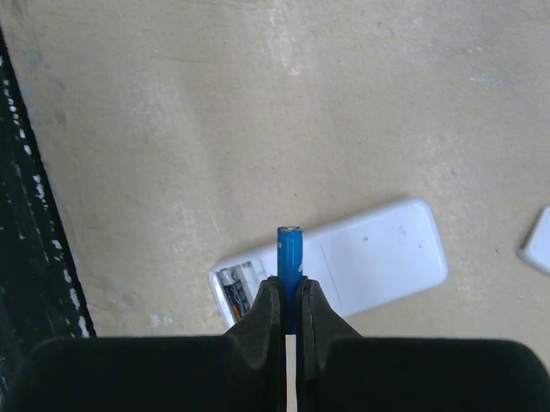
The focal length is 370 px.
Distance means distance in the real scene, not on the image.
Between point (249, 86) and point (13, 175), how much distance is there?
0.488 ft

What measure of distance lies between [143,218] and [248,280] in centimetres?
7.4

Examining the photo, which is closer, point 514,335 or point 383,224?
point 383,224

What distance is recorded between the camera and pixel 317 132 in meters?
0.217

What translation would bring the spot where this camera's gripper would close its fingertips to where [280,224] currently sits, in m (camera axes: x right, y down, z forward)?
(-0.004, -0.017, 0.077)

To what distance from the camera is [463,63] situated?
8.15 inches

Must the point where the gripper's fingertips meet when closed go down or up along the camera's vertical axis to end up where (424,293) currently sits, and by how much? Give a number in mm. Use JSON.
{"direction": "down", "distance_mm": 26}

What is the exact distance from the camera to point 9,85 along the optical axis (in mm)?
221

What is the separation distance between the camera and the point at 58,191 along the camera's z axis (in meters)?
0.230

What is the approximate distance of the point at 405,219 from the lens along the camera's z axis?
0.202m

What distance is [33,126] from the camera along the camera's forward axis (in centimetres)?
22.6

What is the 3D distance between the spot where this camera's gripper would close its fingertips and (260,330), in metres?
0.064

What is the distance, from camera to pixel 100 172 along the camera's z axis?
22.7 centimetres

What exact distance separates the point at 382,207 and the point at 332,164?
0.039m

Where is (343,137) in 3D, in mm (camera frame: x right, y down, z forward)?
(40, -40, 216)

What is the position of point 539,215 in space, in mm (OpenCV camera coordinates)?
(160, 5, 215)

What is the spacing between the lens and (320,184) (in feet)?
0.723

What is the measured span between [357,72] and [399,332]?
0.525ft

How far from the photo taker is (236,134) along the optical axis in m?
0.219

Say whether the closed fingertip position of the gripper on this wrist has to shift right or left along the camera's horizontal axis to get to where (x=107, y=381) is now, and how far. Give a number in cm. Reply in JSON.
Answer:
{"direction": "left", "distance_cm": 2.2}

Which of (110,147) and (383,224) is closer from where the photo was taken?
(383,224)

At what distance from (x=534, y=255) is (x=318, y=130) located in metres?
0.149

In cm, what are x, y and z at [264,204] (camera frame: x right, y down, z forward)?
(-0.6, -0.1, 22.4)

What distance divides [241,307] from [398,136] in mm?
135

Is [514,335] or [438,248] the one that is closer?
[438,248]
